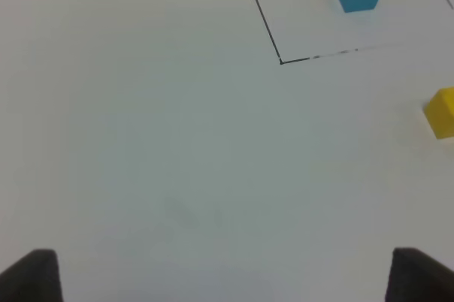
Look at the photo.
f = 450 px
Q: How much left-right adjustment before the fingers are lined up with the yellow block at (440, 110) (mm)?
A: Right: 224 millimetres
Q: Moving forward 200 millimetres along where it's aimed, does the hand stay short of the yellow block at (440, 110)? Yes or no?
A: Yes
